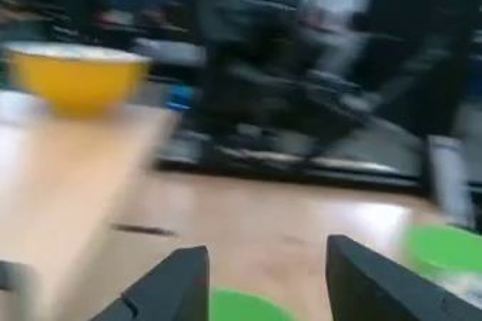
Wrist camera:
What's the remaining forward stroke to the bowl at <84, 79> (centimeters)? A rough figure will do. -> Approx. 29 centimeters
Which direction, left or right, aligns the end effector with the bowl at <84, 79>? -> Left
